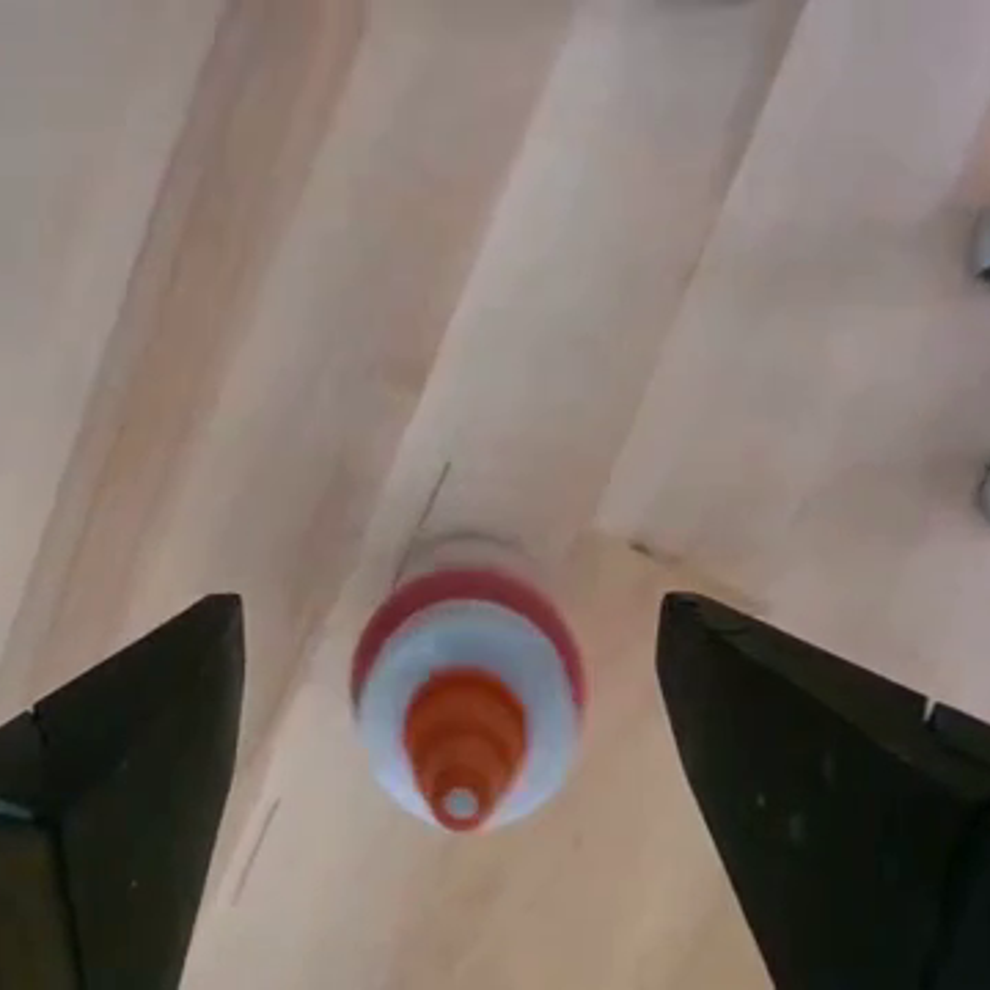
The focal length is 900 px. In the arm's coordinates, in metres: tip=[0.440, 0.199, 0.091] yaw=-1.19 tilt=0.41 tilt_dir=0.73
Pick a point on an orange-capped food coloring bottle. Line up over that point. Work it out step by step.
Orange-capped food coloring bottle: pixel (466, 655)
Going straight down, the gripper lands at: (473, 639)
Error right in the image ≈ -0.001 m
Error up in the image ≈ -0.002 m
Image right, in the arm's axes = (cos(yaw), sin(yaw)) = (cos(-1.19), sin(-1.19)) = (0.372, -0.928)
Image up, in the arm's axes = (-sin(yaw), cos(yaw)) = (0.928, 0.372)
Move = error right × image right + error up × image up = -0.001 × (0.372, -0.928) + (-0.002) × (0.928, 0.372) = (-0.002, 0.000) m
New position = tip + move = (0.440, 0.199) + (-0.002, 0.000) = (0.438, 0.199) m
Distance to move = √((-0.002)² + 0.000²) = 0.002 m
Lined up to begin with (within 0.02 m)? 0.002 < 0.02, so yes
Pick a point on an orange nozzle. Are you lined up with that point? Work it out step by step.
Orange nozzle: pixel (466, 713)
Going straight down, the gripper lands at: (473, 639)
Error right in the image ≈ 0.000 m
Error up in the image ≈ -0.009 m
Image right, in the arm's axes = (cos(yaw), sin(yaw)) = (cos(-1.19), sin(-1.19)) = (0.372, -0.928)
Image up, in the arm's axes = (-sin(yaw), cos(yaw)) = (0.928, 0.372)
Move = error right × image right + error up × image up = 0.000 × (0.372, -0.928) + (-0.009) × (0.928, 0.372) = (-0.008, -0.003) m
New position = tip + move = (0.440, 0.199) + (-0.008, -0.003) = (0.432, 0.196) m
Distance to move = √((-0.008)² + (-0.003)²) = 0.009 m
Lined up (within 0.02 m)? 0.009 < 0.02, so yes
